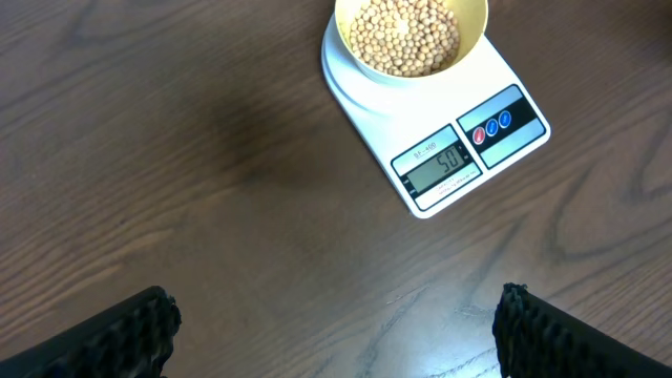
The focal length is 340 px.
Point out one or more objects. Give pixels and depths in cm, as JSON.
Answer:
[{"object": "scale", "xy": [366, 100], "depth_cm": 30.8}, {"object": "bowl", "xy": [475, 25], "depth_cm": 27.8}]

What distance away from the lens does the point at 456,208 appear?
32.0 centimetres

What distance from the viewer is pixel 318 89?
347 mm

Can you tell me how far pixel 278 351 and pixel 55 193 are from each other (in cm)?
27.5

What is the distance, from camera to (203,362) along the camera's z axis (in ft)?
1.01

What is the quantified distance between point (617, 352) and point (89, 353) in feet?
0.32

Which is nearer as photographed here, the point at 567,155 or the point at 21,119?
the point at 567,155

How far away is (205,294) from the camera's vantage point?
1.041 ft

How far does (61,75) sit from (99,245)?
0.634ft

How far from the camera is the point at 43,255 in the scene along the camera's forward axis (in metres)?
0.33

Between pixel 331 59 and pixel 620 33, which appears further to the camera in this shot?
pixel 620 33

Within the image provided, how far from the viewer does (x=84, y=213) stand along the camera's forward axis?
1.104ft

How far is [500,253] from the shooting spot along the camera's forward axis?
31.2 centimetres

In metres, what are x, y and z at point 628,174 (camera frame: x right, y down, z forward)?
(0.274, -0.014, 0.319)

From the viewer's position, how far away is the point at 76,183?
34.2 centimetres

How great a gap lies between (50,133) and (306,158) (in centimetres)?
27.1

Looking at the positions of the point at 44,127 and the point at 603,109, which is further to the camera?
the point at 44,127

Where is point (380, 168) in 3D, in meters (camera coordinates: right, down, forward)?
(0.041, -0.020, 0.330)
